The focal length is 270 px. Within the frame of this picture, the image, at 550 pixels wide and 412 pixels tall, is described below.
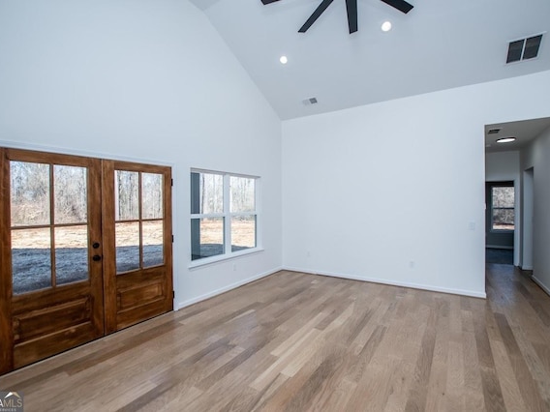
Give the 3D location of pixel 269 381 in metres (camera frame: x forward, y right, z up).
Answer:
(2.28, -0.05, -1.47)

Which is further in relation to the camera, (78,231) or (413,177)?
(413,177)

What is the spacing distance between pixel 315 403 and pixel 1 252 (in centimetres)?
290

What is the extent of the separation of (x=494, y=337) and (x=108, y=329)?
4340 mm

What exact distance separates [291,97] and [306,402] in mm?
5054

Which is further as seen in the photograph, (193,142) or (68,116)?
(193,142)

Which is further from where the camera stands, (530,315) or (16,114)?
(530,315)

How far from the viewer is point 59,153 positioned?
2.71 m

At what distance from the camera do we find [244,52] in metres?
4.82

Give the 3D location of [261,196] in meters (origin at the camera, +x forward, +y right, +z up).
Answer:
(5.65, -0.27, 0.19)

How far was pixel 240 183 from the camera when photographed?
531cm

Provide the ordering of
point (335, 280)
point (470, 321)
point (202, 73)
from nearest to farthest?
point (470, 321) < point (202, 73) < point (335, 280)

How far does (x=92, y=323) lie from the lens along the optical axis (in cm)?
298

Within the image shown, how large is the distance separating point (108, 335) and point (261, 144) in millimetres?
4091

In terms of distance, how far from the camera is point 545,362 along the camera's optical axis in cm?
256

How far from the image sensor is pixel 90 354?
271 cm

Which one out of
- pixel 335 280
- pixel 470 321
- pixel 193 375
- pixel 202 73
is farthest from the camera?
pixel 335 280

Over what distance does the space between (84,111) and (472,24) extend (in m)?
4.81

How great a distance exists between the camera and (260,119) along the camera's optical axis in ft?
18.4

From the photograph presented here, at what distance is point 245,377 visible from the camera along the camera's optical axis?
2336 mm

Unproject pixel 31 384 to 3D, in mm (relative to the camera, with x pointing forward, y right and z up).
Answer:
(2237, -2013, -1475)

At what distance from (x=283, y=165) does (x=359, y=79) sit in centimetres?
239

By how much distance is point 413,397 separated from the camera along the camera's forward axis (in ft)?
6.90
